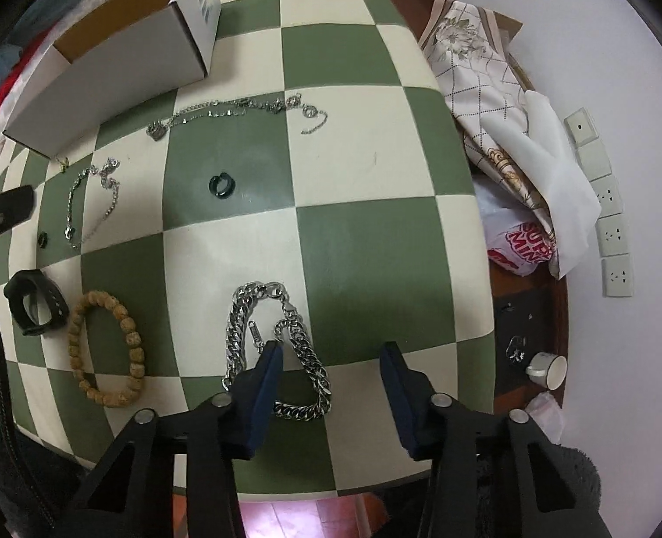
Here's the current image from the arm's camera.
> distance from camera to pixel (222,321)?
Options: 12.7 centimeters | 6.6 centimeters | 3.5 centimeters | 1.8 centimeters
12.7 centimeters
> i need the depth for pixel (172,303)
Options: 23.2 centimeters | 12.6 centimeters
12.6 centimeters
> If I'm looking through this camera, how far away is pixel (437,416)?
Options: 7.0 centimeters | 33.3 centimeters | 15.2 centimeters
7.0 centimeters
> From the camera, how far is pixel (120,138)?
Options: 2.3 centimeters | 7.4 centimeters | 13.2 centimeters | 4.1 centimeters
13.2 centimeters
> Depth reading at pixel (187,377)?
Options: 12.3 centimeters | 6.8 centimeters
12.3 centimeters
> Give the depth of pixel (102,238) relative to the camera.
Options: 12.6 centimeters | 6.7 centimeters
12.6 centimeters
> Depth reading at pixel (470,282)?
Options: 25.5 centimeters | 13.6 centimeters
13.6 centimeters
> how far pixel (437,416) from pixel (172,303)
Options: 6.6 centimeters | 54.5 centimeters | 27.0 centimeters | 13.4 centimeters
13.4 centimeters
